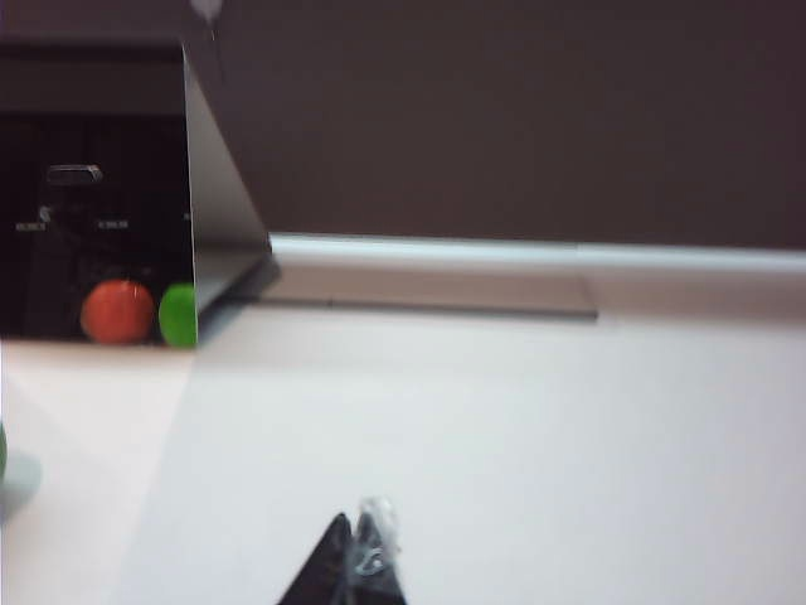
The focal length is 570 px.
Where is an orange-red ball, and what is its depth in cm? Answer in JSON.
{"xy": [119, 308], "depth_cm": 46.6}
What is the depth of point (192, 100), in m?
0.44
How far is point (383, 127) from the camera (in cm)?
58.2
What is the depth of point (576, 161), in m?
0.59
